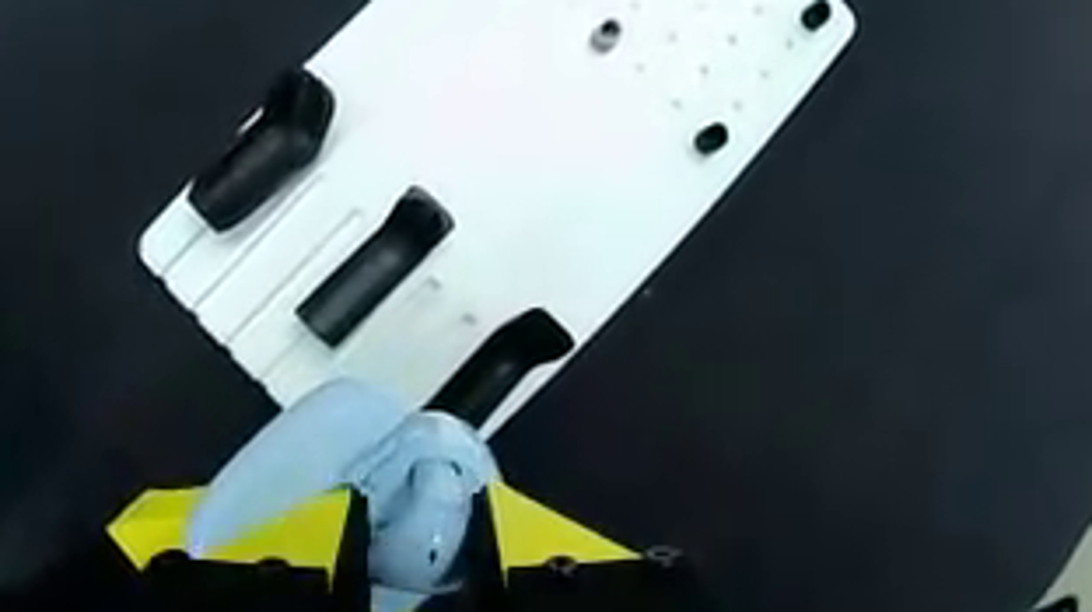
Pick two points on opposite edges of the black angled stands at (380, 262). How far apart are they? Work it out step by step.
Real size ≈ 6.5 cm
Opposite edges: (313, 335), (435, 204)
Size in the image = sqrt((435 - 313)^2 + (335 - 204)^2) = 179 px
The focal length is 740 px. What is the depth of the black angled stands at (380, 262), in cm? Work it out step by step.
Distance from the camera = focal length * real size / size in the image = 740 * 6.5 / 179 = 26.9 cm
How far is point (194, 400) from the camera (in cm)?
29.4
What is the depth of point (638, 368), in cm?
29.3
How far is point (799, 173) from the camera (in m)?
0.30
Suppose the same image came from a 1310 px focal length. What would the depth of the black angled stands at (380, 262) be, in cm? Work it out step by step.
Distance from the camera = focal length * real size / size in the image = 1310 * 6.5 / 179 = 47.6 cm
